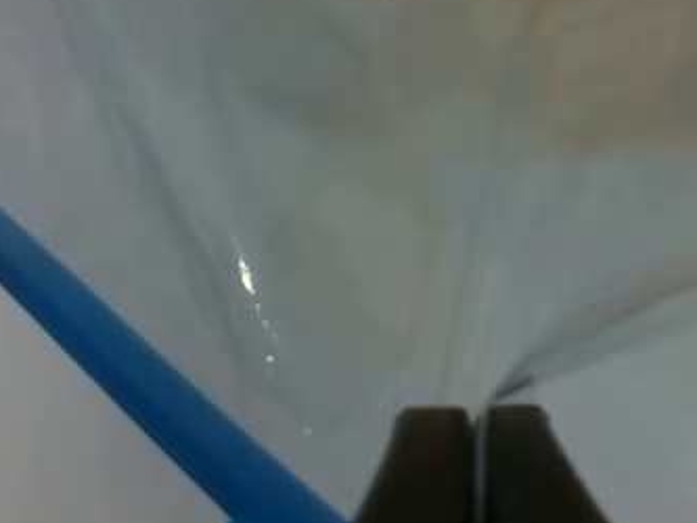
Who is nearer to the camera, pixel (396,480) or pixel (72,406)? -> Pixel (396,480) sits closer.
I'm trying to figure out how much farther back pixel (643,452) is than pixel (469,517). Any idea (millimeters)? -> Around 92 mm, I think.
In this photo, does pixel (13,490) lie less than 400 mm from the point the shot was taken from? Answer yes or no. -> Yes.
farther from camera: pixel (532,513) or pixel (570,139)? -> Pixel (570,139) is further away.
How far from pixel (13,490) is pixel (396,480) (millimeters)? -> Close to 250 mm.
